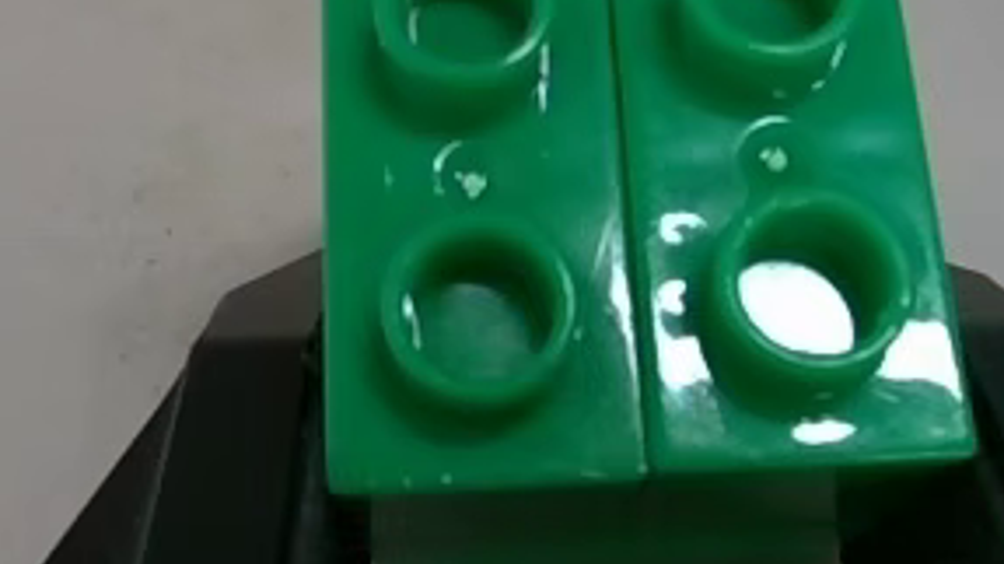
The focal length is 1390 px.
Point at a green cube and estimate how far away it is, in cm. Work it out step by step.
Pixel: (481, 369)
Endpoints: (328, 213), (621, 198)
Size in pixels = sqrt((621 - 328)**2 + (213 - 198)**2) = 293 px
Real size ~ 1.6 cm
Distance from the camera = focal length * real size / size in pixels = 1390 * 1.6 / 293 = 7.6 cm
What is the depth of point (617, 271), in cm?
7.4
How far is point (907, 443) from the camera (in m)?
0.071
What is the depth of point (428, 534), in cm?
7.9
